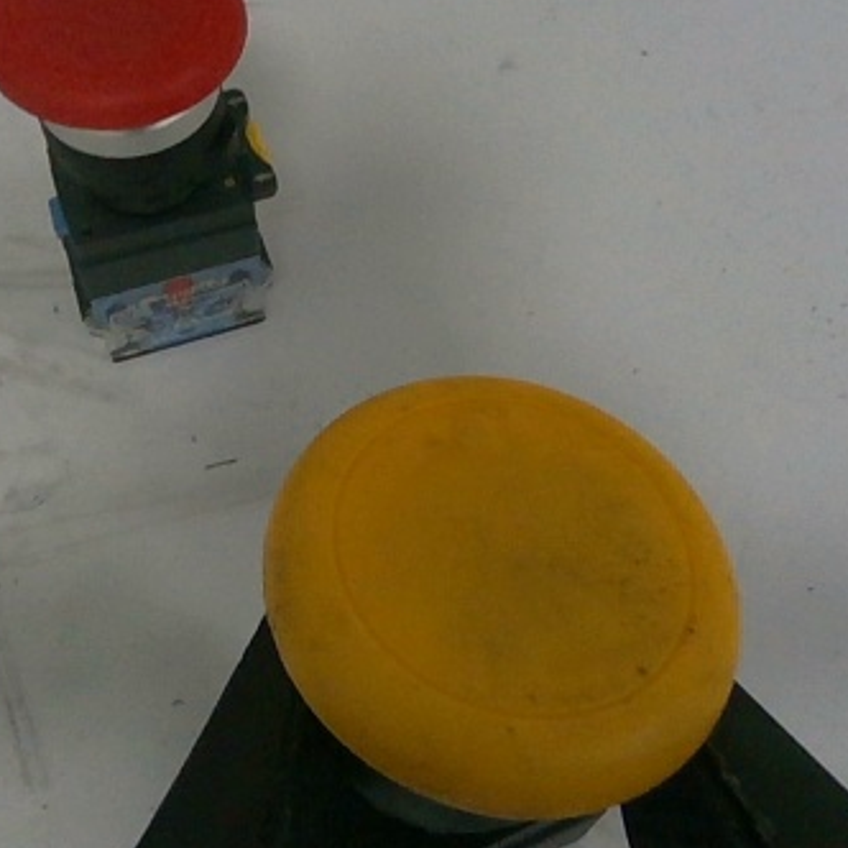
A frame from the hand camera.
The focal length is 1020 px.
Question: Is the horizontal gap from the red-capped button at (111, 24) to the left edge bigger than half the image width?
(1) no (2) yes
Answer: 1

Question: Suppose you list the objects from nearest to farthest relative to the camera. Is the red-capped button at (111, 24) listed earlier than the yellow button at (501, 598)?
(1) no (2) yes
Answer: 1

